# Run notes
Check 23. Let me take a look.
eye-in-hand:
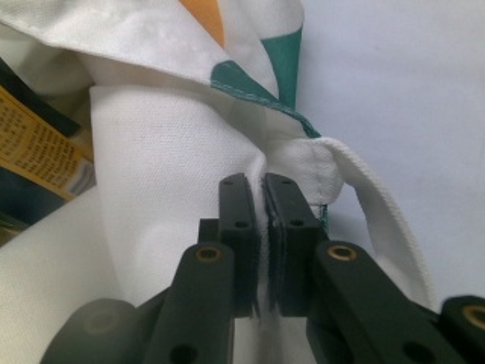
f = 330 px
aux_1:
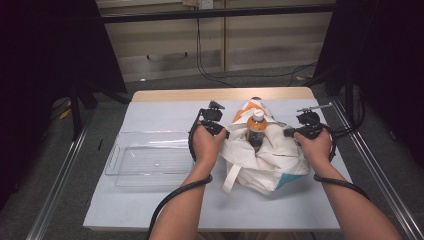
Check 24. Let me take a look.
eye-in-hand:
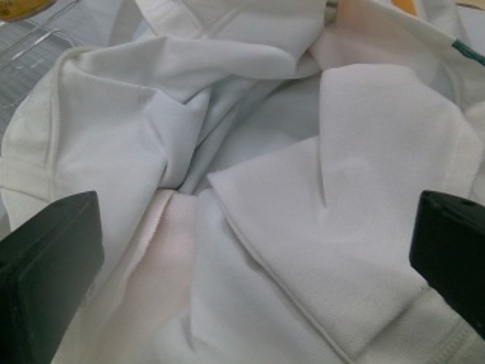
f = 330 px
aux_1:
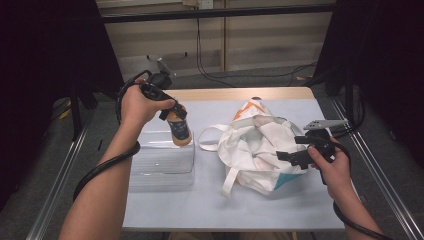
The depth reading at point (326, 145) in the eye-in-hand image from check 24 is 18.9 centimetres.
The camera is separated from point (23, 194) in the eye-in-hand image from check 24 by 17.6 centimetres.
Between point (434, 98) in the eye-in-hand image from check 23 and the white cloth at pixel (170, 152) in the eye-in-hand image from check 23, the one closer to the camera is the white cloth at pixel (170, 152) in the eye-in-hand image from check 23.
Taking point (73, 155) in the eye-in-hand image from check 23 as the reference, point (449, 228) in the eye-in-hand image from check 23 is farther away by 2.0 centimetres.
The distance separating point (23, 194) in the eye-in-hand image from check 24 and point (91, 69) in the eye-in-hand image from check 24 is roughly 9.1 centimetres.
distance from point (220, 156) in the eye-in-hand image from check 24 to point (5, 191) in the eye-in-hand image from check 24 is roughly 13.8 centimetres
